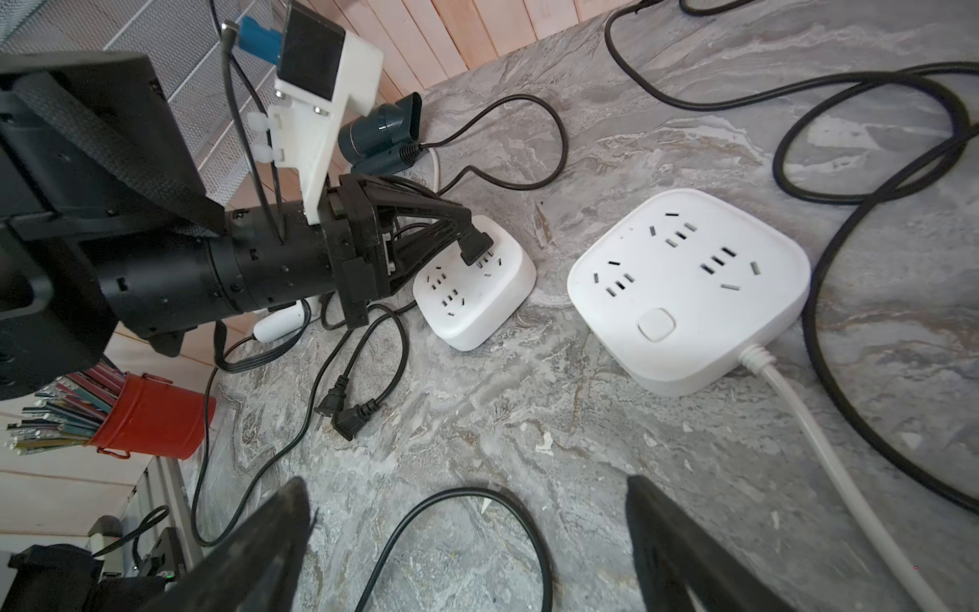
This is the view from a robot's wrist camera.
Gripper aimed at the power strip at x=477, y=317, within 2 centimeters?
nope
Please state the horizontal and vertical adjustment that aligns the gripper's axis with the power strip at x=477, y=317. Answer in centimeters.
right by 0.4, down by 4.0
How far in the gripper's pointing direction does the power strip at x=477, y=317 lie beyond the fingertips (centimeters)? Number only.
16.8
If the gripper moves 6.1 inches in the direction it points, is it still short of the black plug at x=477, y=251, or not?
yep
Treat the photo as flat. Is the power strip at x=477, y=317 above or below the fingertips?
above
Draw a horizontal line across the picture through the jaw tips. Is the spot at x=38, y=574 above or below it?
below
